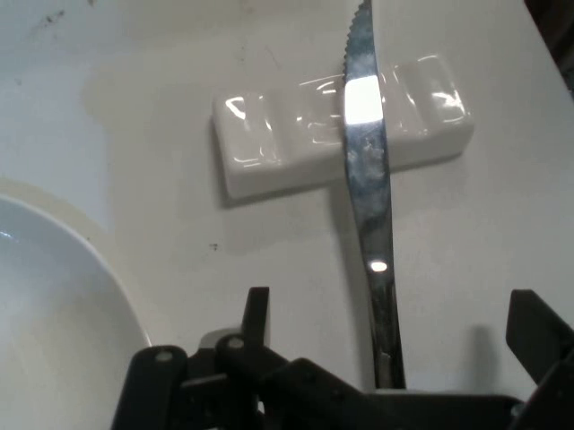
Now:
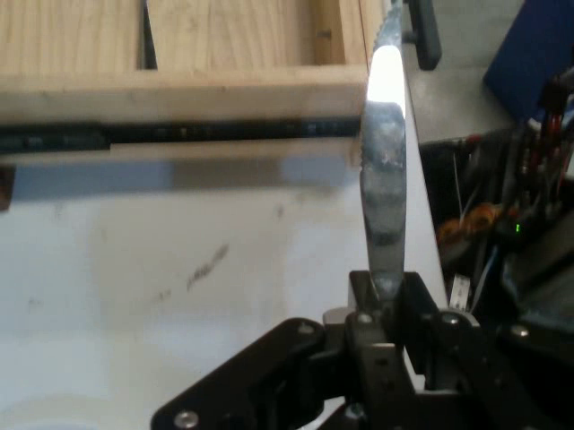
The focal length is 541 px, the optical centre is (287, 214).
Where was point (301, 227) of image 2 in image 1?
out of view
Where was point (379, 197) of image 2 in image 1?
moved
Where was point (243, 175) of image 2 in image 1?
out of view
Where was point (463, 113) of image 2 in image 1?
out of view
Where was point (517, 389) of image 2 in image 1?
on the gripper
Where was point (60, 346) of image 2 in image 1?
out of view
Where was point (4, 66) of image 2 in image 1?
out of view
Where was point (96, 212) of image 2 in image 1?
out of view
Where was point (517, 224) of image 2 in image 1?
out of view
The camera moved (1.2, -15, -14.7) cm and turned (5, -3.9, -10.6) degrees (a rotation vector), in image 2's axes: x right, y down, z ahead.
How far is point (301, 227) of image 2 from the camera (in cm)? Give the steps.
In image 1: out of view, so can't triangulate
Depth by eye ≈ 45.4 cm
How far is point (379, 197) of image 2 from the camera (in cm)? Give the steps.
In image 1: it moved, so can't triangulate
Depth by eye ≈ 17.5 cm
